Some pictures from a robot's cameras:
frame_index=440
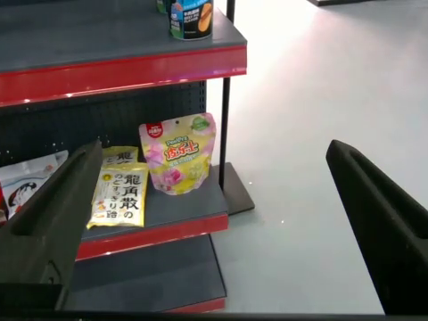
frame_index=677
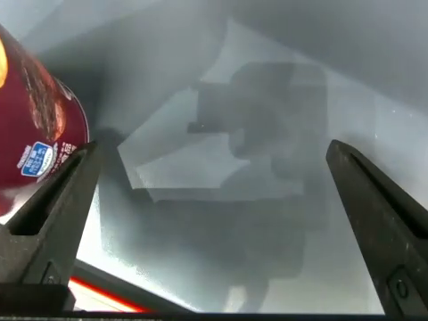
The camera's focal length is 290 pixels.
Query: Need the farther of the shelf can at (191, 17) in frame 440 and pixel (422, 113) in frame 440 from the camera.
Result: pixel (422, 113) in frame 440
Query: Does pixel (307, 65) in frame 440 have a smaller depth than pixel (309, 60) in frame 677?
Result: no
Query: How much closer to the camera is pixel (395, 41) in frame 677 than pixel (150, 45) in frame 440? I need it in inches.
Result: 9.5 inches
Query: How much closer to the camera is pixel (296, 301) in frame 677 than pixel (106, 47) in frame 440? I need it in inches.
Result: 10.3 inches
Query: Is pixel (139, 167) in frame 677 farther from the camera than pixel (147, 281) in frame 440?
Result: no
